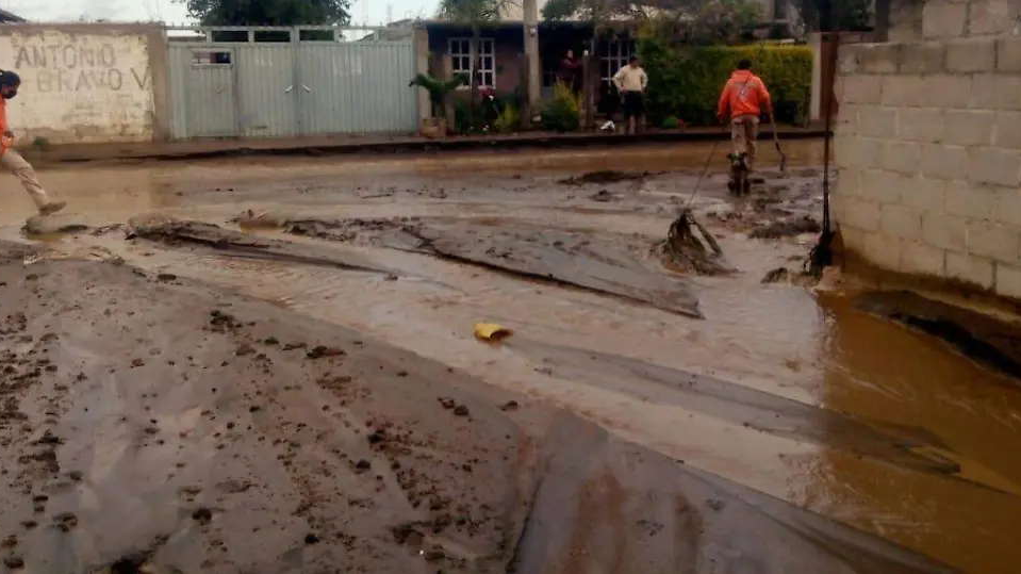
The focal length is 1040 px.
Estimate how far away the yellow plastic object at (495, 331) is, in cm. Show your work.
Endpoints: (473, 332), (511, 332)
Physical span ≈ 24.5 cm
Apparent span = 511 - 473 = 38 px
Depth = focal length · physical span / apparent span = 1040 · 24.5 / 38 = 670.5 cm
